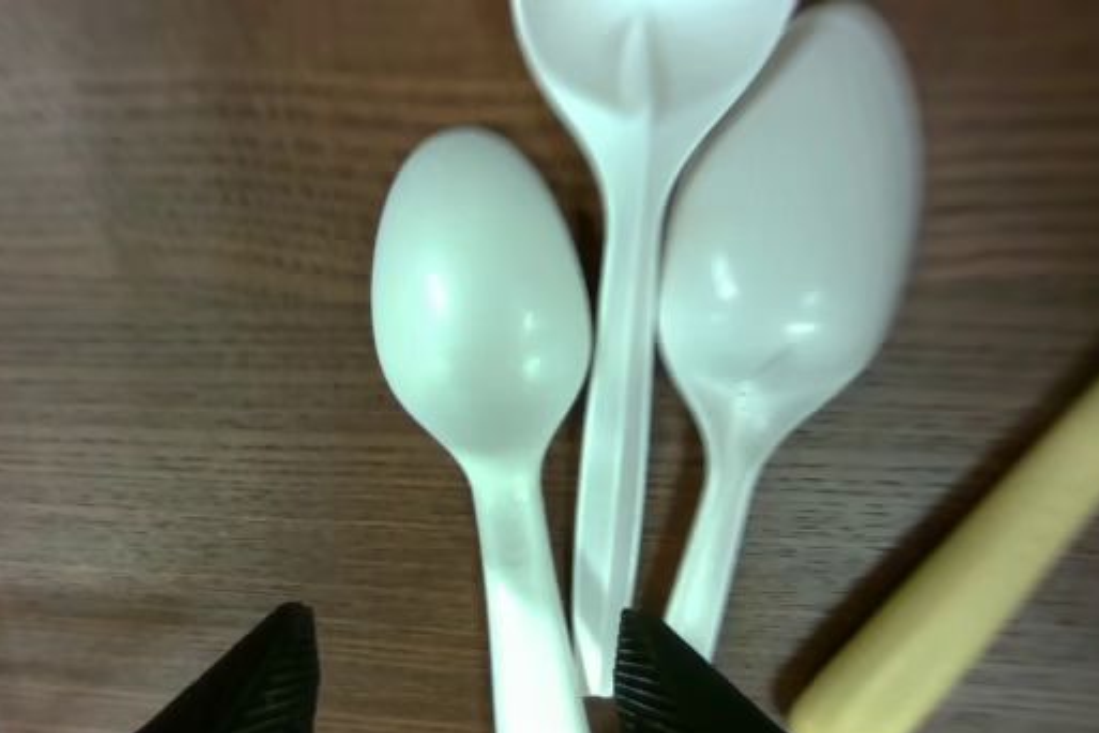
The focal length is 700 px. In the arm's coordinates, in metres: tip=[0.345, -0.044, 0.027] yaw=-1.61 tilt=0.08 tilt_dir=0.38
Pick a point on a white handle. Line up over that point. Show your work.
White handle: at (540, 710)
Spot straight below the gripper: (471, 511)
Error right in the image ≈ 0.015 m
Error up in the image ≈ -0.044 m
Image right, in the arm's axes = (cos(yaw), sin(yaw)) = (cos(-1.61), sin(-1.61)) = (-0.039, -0.999)
Image up, in the arm's axes = (-sin(yaw), cos(yaw)) = (0.999, -0.039)
Move = error right × image right + error up × image up = 0.015 × (-0.039, -0.999) + (-0.044) × (0.999, -0.039) = (-0.045, -0.013) m
Target = tip + move = (0.345, -0.044) + (-0.045, -0.013) = (0.300, -0.057) m
Length of the move = √((-0.045)² + (-0.013)²) = 0.047 m
Already lined up (within 0.02 m)? 0.047 ≥ 0.02, so no
